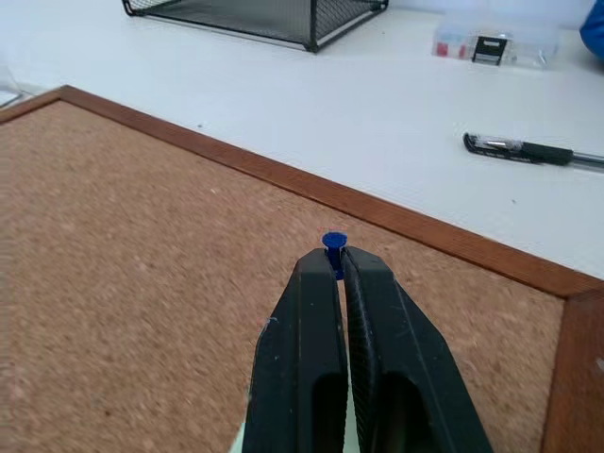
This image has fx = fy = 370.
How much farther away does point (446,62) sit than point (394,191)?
13 centimetres.

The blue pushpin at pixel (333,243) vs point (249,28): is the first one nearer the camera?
Yes.

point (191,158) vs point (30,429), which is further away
Point (191,158).

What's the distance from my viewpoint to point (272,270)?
16 centimetres.

